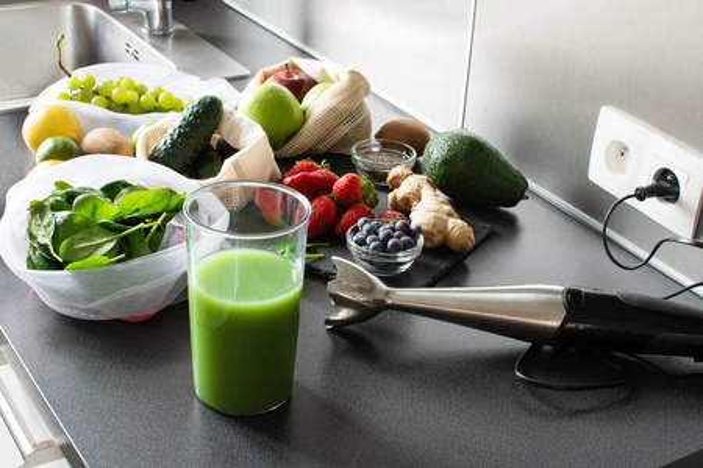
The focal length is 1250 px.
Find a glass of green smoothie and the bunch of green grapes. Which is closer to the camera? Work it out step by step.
Glass of green smoothie: at (246, 290), depth ≈ 83.1 cm
Bunch of green grapes: at (121, 95), depth ≈ 119.9 cm
Comparison: 83.1 < 119.9
Answer: glass of green smoothie
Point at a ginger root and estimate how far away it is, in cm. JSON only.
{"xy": [428, 209], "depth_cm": 105.0}
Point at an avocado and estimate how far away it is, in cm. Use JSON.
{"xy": [472, 170], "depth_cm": 108.9}
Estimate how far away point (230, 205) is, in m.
0.88
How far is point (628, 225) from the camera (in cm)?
107.4
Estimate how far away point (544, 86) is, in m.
1.13
